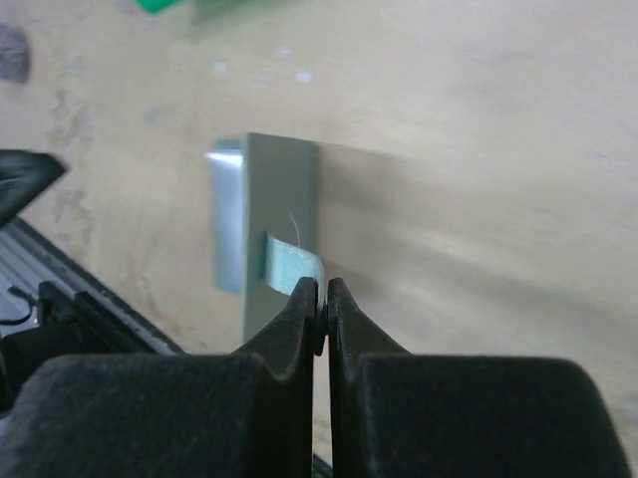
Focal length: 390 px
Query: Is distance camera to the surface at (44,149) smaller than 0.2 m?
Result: no
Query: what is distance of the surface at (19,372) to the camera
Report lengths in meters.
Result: approx. 0.353 m
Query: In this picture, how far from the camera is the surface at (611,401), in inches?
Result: approx. 6.4 in
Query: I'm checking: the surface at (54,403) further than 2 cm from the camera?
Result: yes
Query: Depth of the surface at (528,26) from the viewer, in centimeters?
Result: approx. 15.9 cm
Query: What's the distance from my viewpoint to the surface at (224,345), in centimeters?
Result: approx. 30.0 cm
